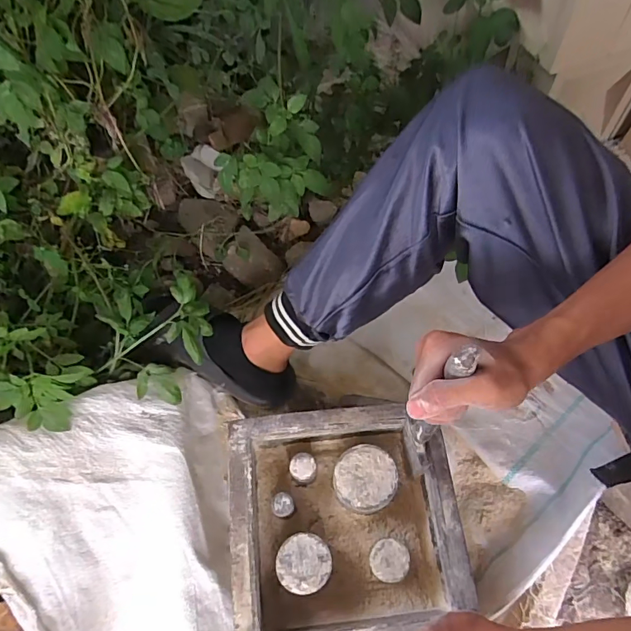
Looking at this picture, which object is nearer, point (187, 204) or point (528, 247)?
point (528, 247)

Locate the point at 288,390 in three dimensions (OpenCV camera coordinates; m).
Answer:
(-0.037, 0.119, 0.684)

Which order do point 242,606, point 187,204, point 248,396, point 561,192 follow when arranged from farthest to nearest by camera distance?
point 187,204, point 248,396, point 242,606, point 561,192

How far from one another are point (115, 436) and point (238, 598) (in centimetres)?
23.1

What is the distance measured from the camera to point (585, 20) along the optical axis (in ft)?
2.143

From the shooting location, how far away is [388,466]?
0.502 metres

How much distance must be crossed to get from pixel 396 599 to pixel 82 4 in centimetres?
73.2

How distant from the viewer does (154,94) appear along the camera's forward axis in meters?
0.726

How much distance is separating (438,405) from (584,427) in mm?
439

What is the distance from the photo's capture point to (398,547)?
0.458 metres

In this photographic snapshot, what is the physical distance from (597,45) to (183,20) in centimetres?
63.3

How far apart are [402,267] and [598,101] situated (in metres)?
0.628

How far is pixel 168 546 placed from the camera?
0.534 metres

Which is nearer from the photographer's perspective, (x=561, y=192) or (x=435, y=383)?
(x=435, y=383)

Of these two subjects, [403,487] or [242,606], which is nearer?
[242,606]

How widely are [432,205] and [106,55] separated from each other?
39.2cm

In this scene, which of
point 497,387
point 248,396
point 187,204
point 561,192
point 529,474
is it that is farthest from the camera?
point 187,204

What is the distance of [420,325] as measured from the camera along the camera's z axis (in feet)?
2.334

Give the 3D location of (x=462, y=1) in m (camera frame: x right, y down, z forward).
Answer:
(0.258, -0.537, 0.801)

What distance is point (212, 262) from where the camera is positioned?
2.557ft

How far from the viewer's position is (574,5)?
63.2cm

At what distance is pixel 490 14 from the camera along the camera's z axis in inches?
30.87

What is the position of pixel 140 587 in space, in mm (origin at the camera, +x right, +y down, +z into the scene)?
(-199, 315, 509)
